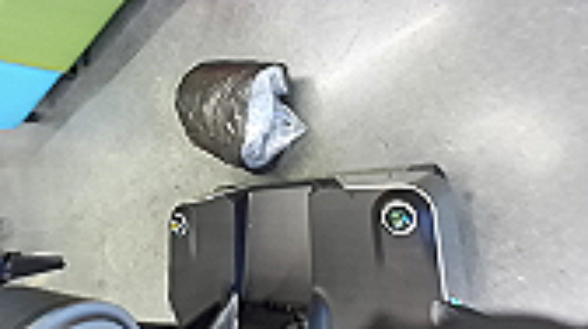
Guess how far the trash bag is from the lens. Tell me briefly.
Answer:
It's roughly 81.1 cm from the lens.
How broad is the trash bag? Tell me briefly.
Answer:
Around 33.6 cm across.
